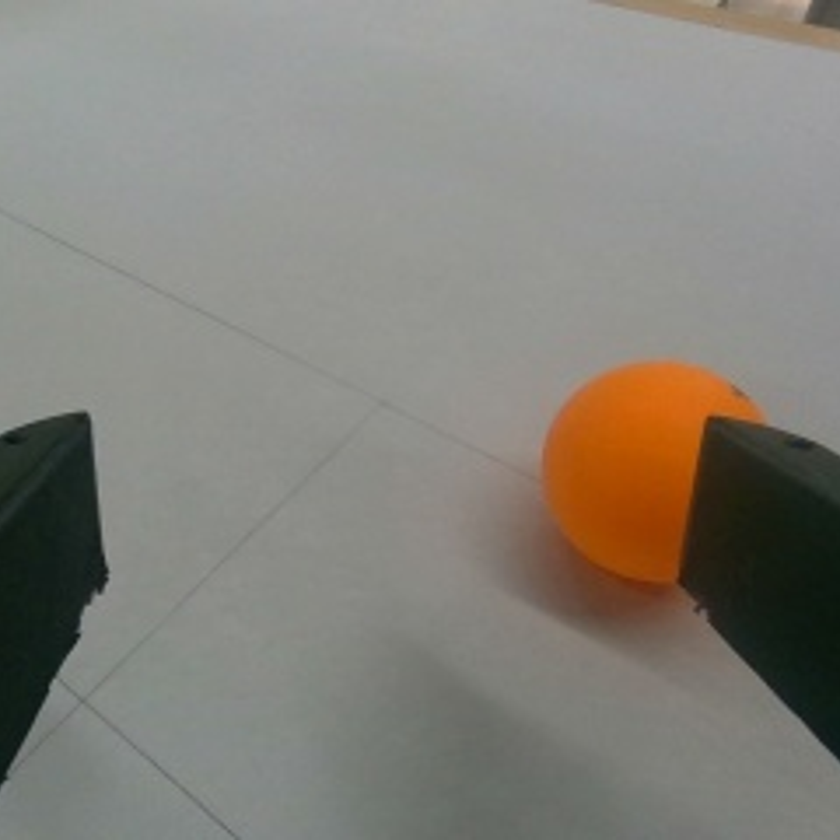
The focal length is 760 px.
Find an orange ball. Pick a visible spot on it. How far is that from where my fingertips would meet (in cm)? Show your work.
Where the fingertips would meet: at (381, 463), depth ≈ 11.2 cm
Orange ball: at (624, 442), depth ≈ 12.8 cm
Ahead = object depth - fingertip depth = 12.8 - 11.2 = 1.6 cm
Right of the fingertips ≈ 4.2 cm
Down from the fingertips ≈ -0.3 cm
Total distance = √(ahead² + right² + down²) = √(1.6² + 4.2² + (-0.3)²) = 4.5 cm
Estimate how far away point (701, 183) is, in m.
0.252
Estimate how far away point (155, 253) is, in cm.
22.8
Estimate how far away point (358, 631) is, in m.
0.141
